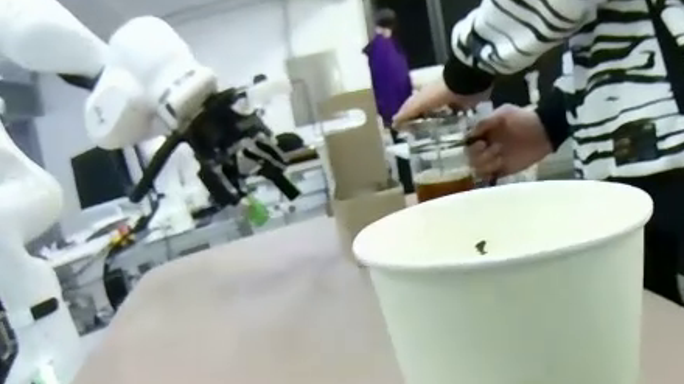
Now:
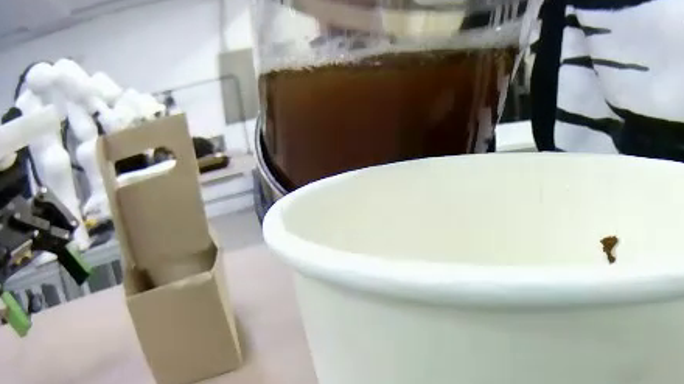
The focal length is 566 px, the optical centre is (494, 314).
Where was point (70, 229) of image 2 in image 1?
[284, 163]
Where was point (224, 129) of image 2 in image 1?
[295, 131]
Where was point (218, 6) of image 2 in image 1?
[282, 16]
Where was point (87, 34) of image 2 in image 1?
hidden
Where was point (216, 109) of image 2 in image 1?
[287, 110]
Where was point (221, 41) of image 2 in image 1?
[287, 47]
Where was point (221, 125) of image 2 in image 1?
[292, 125]
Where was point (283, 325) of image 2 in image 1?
hidden
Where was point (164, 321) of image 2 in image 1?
[366, 216]
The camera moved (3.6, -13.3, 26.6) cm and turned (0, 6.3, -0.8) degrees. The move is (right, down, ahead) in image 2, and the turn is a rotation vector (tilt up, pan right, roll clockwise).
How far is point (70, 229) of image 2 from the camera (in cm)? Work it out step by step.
Same point in image 1: (284, 163)
Lens distortion: too large to triangulate
Estimated depth ~ 43.4 cm
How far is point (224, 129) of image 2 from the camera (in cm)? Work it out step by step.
Same point in image 1: (295, 131)
Lens distortion: too large to triangulate
Estimated depth ~ 538.9 cm
